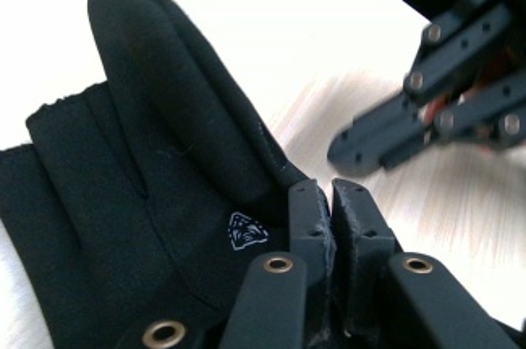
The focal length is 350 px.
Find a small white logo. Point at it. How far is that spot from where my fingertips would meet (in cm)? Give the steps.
Where the fingertips would meet: pixel (326, 207), depth ~ 11.2 cm
Small white logo: pixel (248, 233), depth ~ 14.8 cm
Ahead = object depth - fingertip depth = 14.8 - 11.2 = 3.6 cm
Right of the fingertips ~ -3.0 cm
Down from the fingertips ~ 1.3 cm
Straight-line distance = sqrt(ahead**2 + right**2 + down**2) = sqrt(3.6**2 + (-3.0)**2 + 1.3**2) = 4.9 cm
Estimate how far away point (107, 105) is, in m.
0.148
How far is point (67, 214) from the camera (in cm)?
11.2
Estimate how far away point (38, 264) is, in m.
0.096
